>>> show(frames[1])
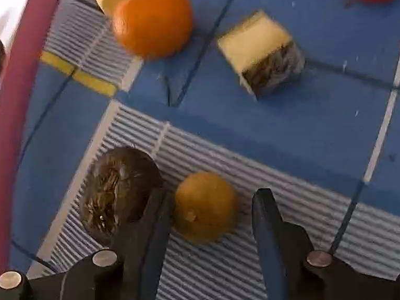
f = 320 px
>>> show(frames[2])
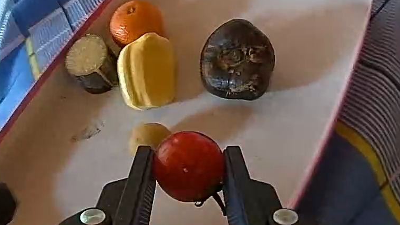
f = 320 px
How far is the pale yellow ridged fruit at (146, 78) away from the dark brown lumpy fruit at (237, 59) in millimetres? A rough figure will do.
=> approx. 58 millimeters
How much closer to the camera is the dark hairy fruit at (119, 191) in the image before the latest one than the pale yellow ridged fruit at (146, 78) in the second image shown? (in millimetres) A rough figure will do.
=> 86 millimeters
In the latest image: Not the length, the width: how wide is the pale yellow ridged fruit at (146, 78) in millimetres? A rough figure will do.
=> approx. 40 millimeters
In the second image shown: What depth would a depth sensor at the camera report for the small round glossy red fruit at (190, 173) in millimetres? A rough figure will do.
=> approx. 106 millimeters
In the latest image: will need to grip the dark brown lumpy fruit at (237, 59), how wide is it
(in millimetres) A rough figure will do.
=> approx. 47 millimeters
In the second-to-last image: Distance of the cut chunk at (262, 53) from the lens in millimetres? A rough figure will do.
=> approx. 119 millimeters
